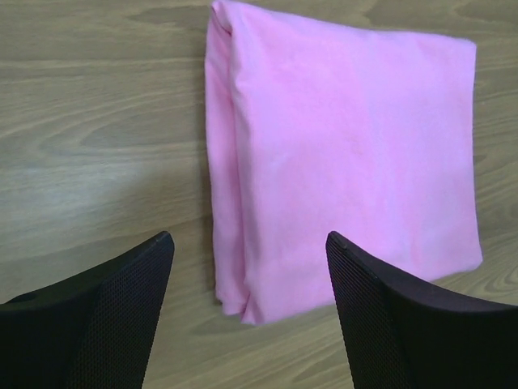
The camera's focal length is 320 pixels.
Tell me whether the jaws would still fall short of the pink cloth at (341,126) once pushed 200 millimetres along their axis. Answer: no
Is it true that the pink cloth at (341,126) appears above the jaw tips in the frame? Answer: yes
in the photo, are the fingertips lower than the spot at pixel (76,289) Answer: no
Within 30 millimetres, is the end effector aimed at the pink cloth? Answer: no
